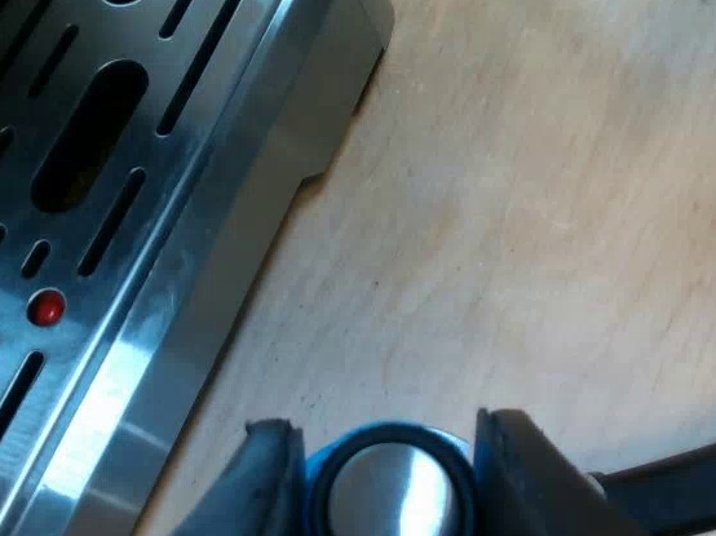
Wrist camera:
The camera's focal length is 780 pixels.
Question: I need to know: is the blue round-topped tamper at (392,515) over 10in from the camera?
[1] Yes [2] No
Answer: 2

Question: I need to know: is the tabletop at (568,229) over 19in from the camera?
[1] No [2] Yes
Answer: 1

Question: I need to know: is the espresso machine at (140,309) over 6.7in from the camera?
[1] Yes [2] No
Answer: 1

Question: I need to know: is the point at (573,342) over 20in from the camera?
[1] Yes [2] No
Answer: 2

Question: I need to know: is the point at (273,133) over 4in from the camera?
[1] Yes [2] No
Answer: 1

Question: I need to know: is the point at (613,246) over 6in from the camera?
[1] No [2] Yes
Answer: 2

